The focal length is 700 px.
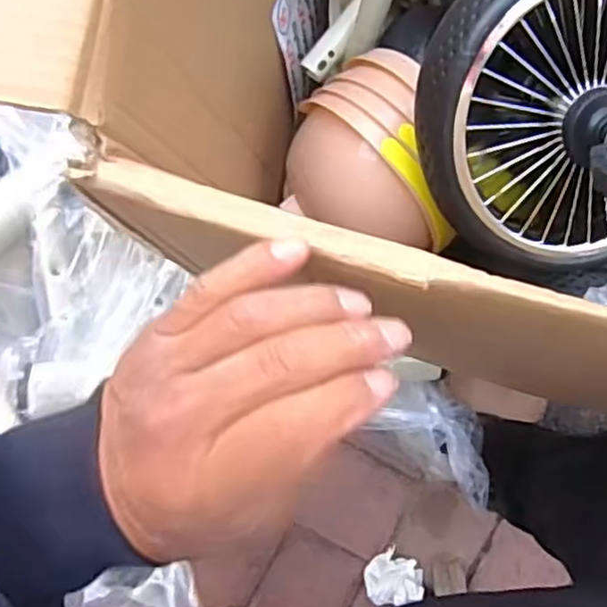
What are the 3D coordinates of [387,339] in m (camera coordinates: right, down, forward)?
(0.035, 0.013, 0.277)

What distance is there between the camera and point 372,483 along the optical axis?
811 mm

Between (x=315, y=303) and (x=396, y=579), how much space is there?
1.953 ft

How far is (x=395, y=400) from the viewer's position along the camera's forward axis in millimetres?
673

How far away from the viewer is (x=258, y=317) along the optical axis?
267mm

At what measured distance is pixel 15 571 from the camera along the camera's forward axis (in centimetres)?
32.4

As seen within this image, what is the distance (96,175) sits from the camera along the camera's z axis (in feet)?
0.999

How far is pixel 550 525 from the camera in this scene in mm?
597

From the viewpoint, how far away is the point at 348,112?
52.1 cm

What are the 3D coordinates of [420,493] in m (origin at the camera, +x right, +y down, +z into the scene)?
(0.139, 0.208, 0.800)

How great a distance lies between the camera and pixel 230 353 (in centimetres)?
26.9

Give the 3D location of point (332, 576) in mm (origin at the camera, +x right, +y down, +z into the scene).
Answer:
(43, 291, 814)

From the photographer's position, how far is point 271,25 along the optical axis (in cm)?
58.6
